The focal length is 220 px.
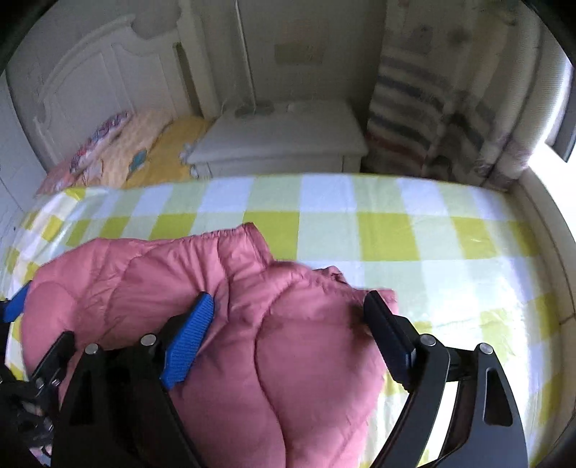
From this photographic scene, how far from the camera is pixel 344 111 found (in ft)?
2.29

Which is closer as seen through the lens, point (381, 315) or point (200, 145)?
point (381, 315)

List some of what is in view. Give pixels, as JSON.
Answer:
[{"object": "jacket", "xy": [143, 270]}]

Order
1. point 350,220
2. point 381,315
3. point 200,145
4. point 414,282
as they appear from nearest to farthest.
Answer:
point 381,315
point 414,282
point 350,220
point 200,145

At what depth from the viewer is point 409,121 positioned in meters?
0.46

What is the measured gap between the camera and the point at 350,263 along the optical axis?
0.16 meters

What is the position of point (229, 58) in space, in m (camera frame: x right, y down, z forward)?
(-0.213, -0.707, 0.653)

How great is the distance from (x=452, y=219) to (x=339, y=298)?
0.519 ft

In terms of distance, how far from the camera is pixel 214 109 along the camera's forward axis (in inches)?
32.06

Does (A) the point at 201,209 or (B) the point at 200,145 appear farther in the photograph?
(B) the point at 200,145

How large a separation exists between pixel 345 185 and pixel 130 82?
1.13 meters

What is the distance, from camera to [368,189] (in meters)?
0.21

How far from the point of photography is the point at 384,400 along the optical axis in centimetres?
10.2

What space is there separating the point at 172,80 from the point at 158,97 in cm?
11.6

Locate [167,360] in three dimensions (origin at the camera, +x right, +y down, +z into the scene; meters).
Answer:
(-0.043, 0.046, 0.065)

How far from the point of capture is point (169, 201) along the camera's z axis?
0.742 ft

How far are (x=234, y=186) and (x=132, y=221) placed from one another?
129 millimetres

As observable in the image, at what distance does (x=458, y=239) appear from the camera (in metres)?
0.16
